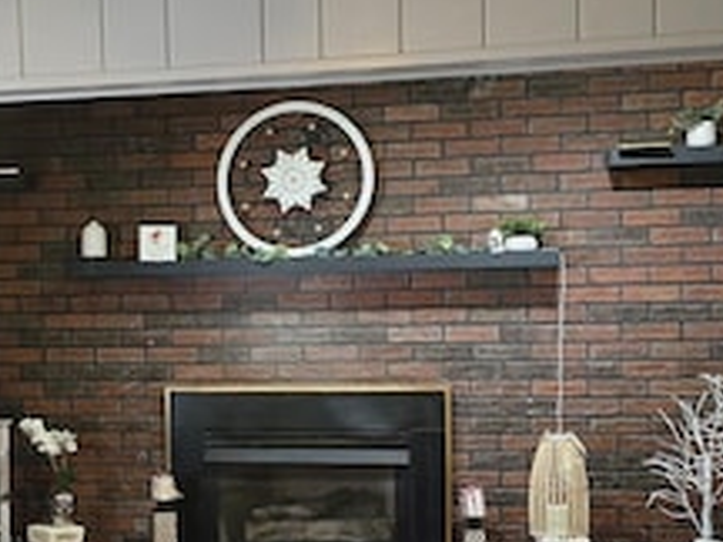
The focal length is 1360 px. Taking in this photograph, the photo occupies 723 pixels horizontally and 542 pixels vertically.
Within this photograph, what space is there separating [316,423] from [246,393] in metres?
0.30

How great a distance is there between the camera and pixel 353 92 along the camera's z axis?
5314 millimetres

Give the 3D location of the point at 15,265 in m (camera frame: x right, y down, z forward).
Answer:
(-1.42, -0.03, 5.46)

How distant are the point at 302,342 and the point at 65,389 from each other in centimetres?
100

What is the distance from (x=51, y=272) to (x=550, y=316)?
198 centimetres

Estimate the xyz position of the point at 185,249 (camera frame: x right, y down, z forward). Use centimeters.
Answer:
(-70, -9, 535)

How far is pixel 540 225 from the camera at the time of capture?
528cm

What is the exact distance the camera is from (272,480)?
535 cm

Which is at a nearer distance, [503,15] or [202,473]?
[503,15]

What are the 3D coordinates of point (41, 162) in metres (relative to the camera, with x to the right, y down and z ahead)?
(-1.30, -0.45, 5.46)

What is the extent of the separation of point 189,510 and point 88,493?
17.3 inches

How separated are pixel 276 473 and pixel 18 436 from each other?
1.07 m

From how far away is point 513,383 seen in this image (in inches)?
209

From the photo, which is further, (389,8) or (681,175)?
(681,175)

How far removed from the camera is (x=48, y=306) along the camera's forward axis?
17.9ft

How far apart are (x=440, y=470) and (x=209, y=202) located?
1377 mm

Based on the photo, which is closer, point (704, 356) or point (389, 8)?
point (389, 8)

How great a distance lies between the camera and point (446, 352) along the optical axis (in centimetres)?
531

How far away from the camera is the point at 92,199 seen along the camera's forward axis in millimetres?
5437

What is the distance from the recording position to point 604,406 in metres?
5.29

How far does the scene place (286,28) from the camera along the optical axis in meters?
3.49
